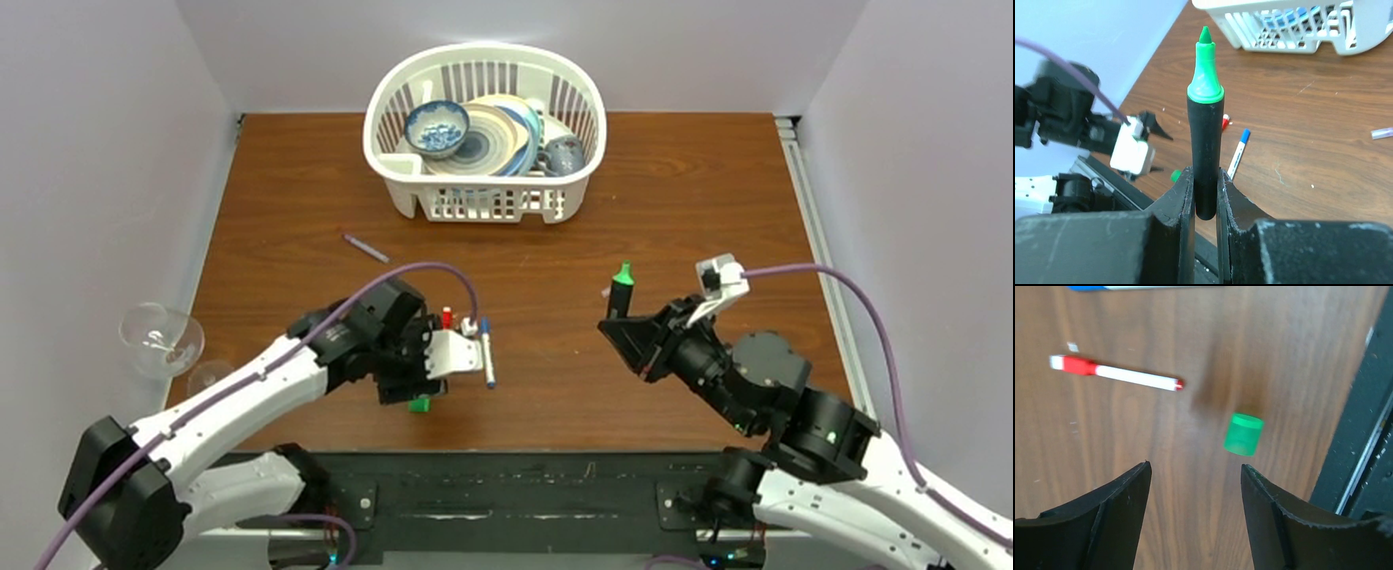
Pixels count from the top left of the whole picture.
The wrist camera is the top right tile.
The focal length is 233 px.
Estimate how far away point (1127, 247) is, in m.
0.03
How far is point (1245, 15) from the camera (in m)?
0.47
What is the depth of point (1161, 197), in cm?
9.6
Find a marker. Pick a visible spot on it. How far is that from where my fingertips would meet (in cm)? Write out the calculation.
Where the fingertips would meet: pixel (1206, 173), depth ≈ 14.9 cm
Marker: pixel (1204, 136), depth ≈ 10.5 cm
Ahead = object depth − fingertip depth = 10.5 − 14.9 = -4.4 cm
Right of the fingertips ≈ 0.0 cm
Down from the fingertips ≈ -2.2 cm
Distance = √(ahead² + right² + down²) = √((-4.4)² + 0.0² + (-2.2)²) = 4.9 cm
